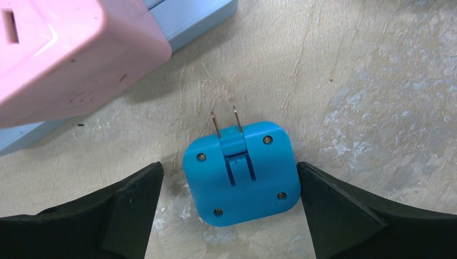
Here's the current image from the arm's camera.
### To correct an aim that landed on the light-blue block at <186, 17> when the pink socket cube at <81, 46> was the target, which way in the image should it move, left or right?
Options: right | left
left

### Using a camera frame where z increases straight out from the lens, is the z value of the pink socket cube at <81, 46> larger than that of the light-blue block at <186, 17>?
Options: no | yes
no

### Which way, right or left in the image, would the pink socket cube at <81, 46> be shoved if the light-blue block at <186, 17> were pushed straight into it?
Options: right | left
left

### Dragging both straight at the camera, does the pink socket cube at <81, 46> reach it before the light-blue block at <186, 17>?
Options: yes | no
yes

